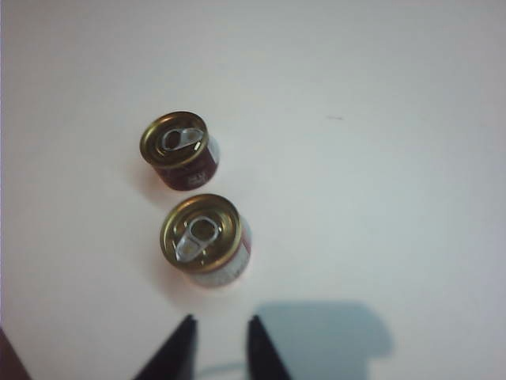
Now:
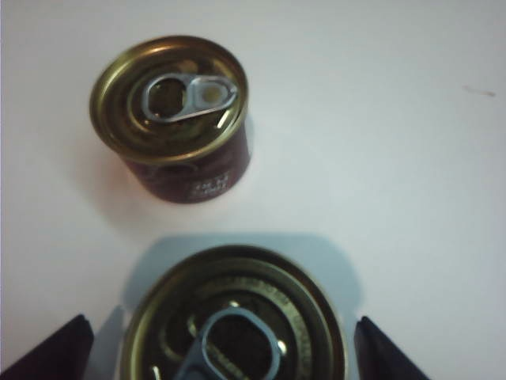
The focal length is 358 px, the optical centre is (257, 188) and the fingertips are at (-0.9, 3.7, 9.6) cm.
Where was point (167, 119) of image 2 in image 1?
[173, 149]
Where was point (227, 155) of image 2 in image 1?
[201, 162]
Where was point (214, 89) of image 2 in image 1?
[192, 133]
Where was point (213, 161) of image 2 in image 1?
[194, 165]
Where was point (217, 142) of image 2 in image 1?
[195, 155]
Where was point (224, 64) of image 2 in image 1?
[197, 122]
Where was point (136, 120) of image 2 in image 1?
[159, 151]
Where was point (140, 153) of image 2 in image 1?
[162, 164]
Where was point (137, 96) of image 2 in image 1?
[159, 140]
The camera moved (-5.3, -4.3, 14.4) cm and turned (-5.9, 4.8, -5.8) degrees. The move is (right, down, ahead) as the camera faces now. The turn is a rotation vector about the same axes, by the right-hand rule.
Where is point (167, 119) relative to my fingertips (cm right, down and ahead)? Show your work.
Same point in image 1: (173, 149)
Lens distortion: small
Without the rotation = (173, 149) rotated by (5.9, -4.8, 5.8) degrees = (145, 100)
Shift in x = 145 - 167 = -22 px
Pixels from centre = 145 - 257 = -112 px
Depth = (focal length * move right - pixels from centre * move ahead) / shift = (358 * (-5.3) - (-112) * 14.4) / (-22) = (-1897.4 - (-1612.8)) / (-22) = -284.6 / (-22) = 12.9 cm
Right of the camera = (x - centre x) * depth / focal length = (167 - 257) * 12.9 / 358 = -3.2 cm
Down from the camera = (y - centre y) * depth / focal length = (119 - 188) * 12.9 / 358 = -2.5 cm
From the fingertips = (right, down, depth) - fingertips = (-3.2, -2.5, 12.9) - (-0.9, 3.7, 9.6) = (-2.3, -6.2, 3.3) cm
Would the fingertips close on that exact spot? no
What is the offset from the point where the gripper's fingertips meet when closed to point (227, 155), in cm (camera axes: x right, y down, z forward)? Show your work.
Same point in image 1: (201, 162)
Lens distortion: small
Without the rotation = (201, 162) rotated by (5.9, -4.8, 5.8) degrees = (174, 117)
Shift in x = 174 - 227 = -53 px
Pixels from centre = 174 - 257 = -83 px
Depth = (focal length * move right - pixels from centre * move ahead) / shift = (358 * (-5.3) - (-83) * 14.4) / (-53) = (-1897.4 - (-1195.2)) / (-53) = -702.2 / (-53) = 13.2 cm
Right of the camera = (x - centre x) * depth / focal length = (227 - 257) * 13.2 / 358 = -1.1 cm
Down from the camera = (y - centre y) * depth / focal length = (155 - 188) * 13.2 / 358 = -1.2 cm
From the fingertips = (right, down, depth) - fingertips = (-1.1, -1.2, 13.2) - (-0.9, 3.7, 9.6) = (-0.2, -4.9, 3.6) cm
Would the fingertips close on that exact spot? no
